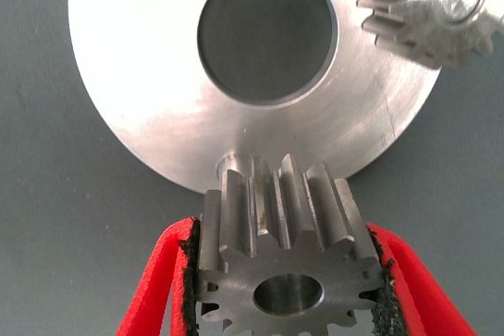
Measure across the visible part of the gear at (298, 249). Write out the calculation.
Real size ≈ 3.7 cm
Endpoints: (201, 247), (376, 252)
Size in pixels = √((376 − 201)² + (252 − 247)²) = 175 px
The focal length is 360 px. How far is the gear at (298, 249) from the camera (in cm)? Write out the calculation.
Distance from the camera = focal length × real size ÷ size in pixels = 360 × 3.7 ÷ 175 = 7.6 cm
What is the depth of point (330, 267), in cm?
7.6
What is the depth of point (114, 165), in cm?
15.1
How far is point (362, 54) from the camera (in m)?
0.132
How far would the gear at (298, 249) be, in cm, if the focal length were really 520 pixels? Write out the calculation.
Distance from the camera = focal length × real size ÷ size in pixels = 520 × 3.7 ÷ 175 = 11.0 cm
